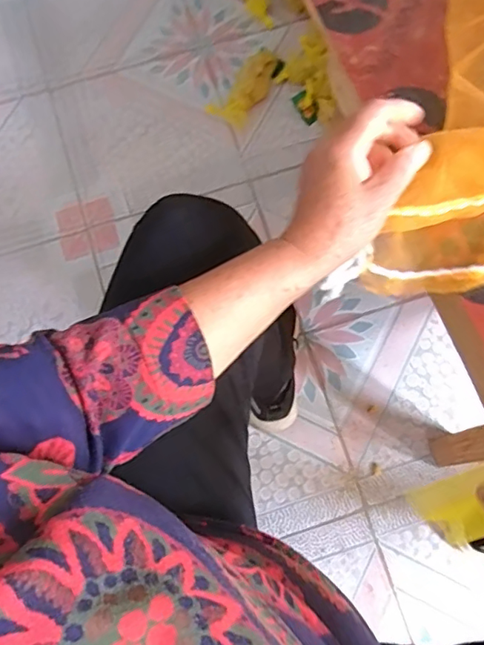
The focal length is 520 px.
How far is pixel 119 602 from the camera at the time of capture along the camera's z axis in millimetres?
190

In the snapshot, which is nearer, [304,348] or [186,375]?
[186,375]

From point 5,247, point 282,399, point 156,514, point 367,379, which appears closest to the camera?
point 156,514

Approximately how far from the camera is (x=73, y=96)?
108.1 centimetres

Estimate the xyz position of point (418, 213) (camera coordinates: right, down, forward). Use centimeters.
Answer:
(13.1, -8.0, 38.4)

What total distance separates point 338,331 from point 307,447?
0.205 metres

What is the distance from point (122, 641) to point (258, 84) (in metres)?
1.018

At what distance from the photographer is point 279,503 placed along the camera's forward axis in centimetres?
80.5

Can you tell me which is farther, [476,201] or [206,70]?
[206,70]

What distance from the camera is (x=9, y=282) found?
960 mm

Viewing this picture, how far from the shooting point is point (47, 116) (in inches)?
40.69

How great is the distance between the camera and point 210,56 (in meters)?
1.066

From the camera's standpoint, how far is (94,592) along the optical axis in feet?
0.622

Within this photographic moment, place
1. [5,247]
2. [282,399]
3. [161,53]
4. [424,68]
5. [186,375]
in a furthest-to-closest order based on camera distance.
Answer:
[161,53] → [5,247] → [282,399] → [424,68] → [186,375]

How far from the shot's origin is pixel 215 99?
1041 mm

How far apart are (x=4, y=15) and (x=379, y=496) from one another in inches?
48.41

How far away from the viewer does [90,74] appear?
1.105 meters

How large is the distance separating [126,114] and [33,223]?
0.270 m

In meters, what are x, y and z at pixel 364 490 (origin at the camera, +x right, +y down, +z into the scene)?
(0.196, 0.270, 0.804)

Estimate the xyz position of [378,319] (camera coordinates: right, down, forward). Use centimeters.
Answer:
(23.8, -0.3, 89.2)

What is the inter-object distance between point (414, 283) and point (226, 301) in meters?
0.158

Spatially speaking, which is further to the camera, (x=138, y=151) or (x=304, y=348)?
(x=138, y=151)

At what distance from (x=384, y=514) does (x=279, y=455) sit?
0.625 ft
